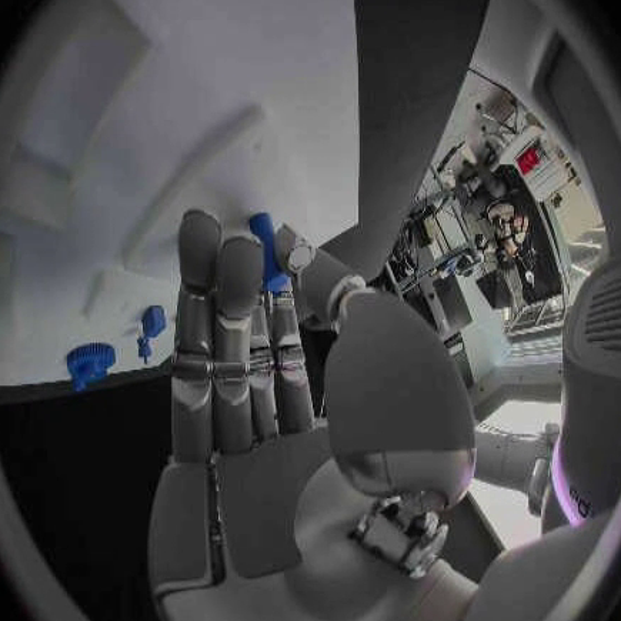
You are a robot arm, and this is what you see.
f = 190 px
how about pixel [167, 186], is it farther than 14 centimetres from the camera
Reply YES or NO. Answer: NO
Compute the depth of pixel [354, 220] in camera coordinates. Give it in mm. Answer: ~205 millimetres
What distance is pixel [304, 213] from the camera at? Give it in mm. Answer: ~151 millimetres
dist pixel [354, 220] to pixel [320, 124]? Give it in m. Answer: ~0.126 metres
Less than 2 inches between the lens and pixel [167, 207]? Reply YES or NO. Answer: NO
